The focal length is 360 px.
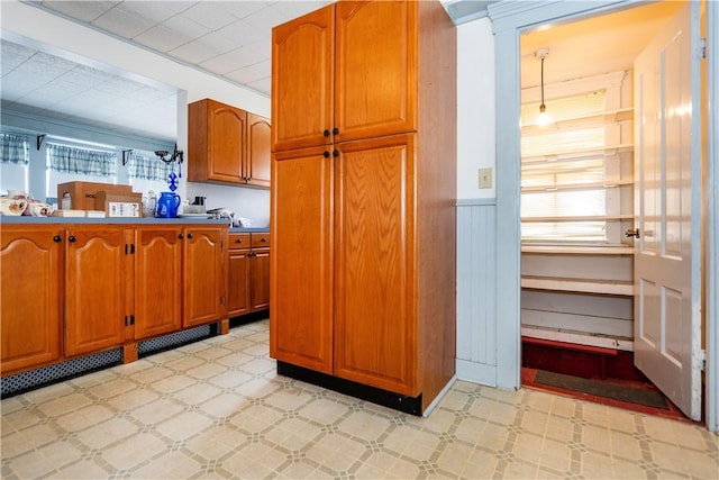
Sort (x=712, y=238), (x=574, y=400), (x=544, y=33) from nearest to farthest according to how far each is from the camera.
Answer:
1. (x=712, y=238)
2. (x=574, y=400)
3. (x=544, y=33)

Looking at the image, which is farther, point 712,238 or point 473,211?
point 473,211

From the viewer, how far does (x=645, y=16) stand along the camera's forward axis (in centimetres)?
230

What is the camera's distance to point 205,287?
2.80 metres

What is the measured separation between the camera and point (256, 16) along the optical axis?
104 inches

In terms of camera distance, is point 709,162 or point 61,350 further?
point 61,350

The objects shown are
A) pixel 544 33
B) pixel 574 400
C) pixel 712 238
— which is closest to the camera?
pixel 712 238

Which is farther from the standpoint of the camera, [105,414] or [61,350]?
[61,350]

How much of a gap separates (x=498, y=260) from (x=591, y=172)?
5.77 feet

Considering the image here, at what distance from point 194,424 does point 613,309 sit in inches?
121

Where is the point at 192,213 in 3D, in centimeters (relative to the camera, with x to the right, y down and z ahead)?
(-142, -23, 309)

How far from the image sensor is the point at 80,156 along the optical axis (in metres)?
5.36

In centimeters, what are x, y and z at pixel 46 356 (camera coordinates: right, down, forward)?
(-170, 63, 197)

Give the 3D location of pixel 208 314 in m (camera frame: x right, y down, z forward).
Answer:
(-1.18, 0.58, 2.83)

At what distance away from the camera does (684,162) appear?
5.63 feet

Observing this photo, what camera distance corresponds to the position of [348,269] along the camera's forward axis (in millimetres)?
1819

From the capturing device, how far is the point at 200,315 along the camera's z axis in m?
2.77

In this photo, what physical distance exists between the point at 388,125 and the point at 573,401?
1.68 m

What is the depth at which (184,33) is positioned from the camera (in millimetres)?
2830

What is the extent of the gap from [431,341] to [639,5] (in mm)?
1929

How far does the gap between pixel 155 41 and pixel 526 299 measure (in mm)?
3829

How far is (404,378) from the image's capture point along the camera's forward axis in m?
1.66

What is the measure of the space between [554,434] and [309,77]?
2076 mm
